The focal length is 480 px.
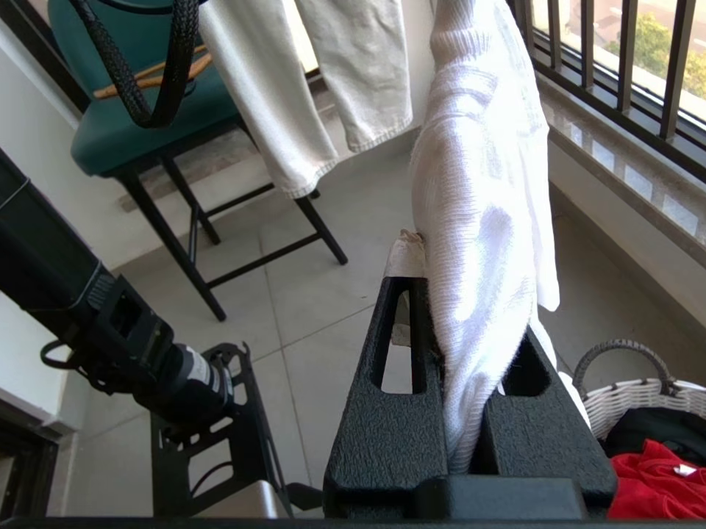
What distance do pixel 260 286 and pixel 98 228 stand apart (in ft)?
2.180

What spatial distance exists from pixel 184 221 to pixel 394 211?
76.9 centimetres

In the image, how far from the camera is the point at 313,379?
1.240 meters

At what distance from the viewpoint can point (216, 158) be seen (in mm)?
1709

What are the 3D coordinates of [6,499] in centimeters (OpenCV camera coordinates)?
(-87.1, 59.6, 128.6)

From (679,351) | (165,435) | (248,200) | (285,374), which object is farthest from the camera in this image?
(248,200)

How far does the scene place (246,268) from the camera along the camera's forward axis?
5.258 feet

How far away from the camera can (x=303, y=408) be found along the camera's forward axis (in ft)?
3.901

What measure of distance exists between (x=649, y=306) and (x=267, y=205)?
4.476ft

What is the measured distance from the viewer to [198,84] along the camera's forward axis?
1.083 metres

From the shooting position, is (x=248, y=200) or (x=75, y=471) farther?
(x=248, y=200)

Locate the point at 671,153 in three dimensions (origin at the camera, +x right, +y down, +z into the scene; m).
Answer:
(0.640, -0.225, 0.894)

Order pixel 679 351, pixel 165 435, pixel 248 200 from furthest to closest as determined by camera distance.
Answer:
pixel 248 200
pixel 679 351
pixel 165 435

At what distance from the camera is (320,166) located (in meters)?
1.047

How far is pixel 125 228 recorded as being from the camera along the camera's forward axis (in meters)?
1.831

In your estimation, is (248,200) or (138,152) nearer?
(138,152)

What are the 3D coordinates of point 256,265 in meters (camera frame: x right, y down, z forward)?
(-0.312, 0.004, 1.614)

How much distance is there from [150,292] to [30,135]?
1.980 feet

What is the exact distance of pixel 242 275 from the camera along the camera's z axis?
164.4 centimetres

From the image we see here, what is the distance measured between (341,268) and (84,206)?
93.2cm

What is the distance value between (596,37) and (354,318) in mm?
951

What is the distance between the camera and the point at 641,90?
40.10 inches

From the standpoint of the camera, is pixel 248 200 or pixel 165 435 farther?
pixel 248 200
